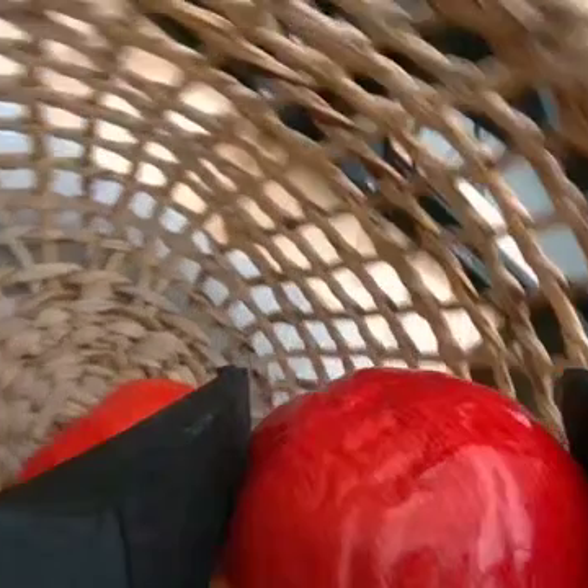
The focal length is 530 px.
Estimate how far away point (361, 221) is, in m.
0.227
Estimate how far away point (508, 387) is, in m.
0.211
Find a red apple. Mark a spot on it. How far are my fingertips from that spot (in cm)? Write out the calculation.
Where the fingertips would meet: pixel (415, 388), depth ~ 10.9 cm
Red apple: pixel (417, 490), depth ~ 7.8 cm
Ahead = object depth - fingertip depth = 7.8 - 10.9 = -3.1 cm
Right of the fingertips ~ -0.3 cm
Down from the fingertips ~ 1.0 cm
Straight-line distance = sqrt(ahead**2 + right**2 + down**2) = sqrt((-3.1)**2 + (-0.3)**2 + 1.0**2) = 3.3 cm
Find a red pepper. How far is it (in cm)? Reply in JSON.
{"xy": [141, 397], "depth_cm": 17.4}
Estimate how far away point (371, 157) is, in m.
0.198
